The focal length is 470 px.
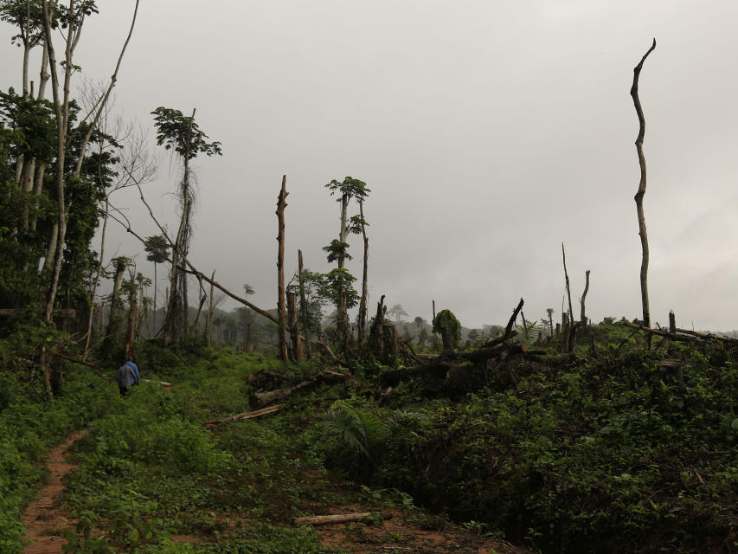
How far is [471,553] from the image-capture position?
5.48 metres

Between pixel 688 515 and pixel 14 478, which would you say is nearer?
pixel 688 515

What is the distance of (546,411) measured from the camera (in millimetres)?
8672

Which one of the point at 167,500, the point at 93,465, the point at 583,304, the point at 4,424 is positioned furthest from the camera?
the point at 583,304

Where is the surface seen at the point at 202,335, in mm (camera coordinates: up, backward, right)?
(-4076, -32498, -11617)

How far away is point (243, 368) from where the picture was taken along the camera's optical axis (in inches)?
1011

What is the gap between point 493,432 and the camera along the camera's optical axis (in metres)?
8.11

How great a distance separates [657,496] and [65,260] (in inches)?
892

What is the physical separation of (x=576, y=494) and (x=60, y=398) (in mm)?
13820

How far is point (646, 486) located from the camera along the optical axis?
574cm

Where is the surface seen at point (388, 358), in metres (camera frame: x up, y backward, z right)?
(-2.77, -15.78, 0.67)

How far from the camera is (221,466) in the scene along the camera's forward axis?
8.15m

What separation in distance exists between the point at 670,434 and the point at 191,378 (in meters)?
21.6

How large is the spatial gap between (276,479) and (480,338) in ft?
32.5

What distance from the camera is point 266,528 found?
5640mm

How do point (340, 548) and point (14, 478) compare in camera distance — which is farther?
point (14, 478)

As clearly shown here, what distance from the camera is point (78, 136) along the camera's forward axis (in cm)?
2484

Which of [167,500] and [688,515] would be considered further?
[167,500]

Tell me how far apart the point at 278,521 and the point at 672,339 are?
32.9ft

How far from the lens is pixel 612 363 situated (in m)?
10.2

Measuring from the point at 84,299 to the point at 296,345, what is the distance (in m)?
10.1

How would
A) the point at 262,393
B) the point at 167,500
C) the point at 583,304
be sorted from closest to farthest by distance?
the point at 167,500, the point at 262,393, the point at 583,304

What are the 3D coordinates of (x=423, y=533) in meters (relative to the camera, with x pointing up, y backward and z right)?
(-3.39, -6.17, 0.72)
